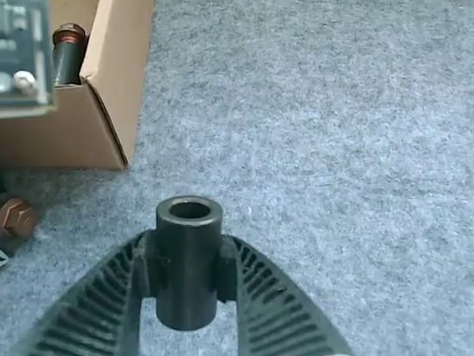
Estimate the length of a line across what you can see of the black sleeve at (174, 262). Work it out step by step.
Real size ≈ 2.0 cm
Edges: (150, 261), (218, 264)
Size in the image = √((218 - 150)² + (264 - 261)²) = 68 px
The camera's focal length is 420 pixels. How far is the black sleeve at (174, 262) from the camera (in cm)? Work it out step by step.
Depth = focal length × real size / size in the image = 420 × 2.0 / 68 = 12.4 cm
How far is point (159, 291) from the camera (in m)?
0.124
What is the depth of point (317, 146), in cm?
21.1
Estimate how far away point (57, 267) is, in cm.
18.6
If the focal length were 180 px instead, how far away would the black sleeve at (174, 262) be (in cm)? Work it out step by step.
Depth = focal length × real size / size in the image = 180 × 2.0 / 68 = 5.3 cm
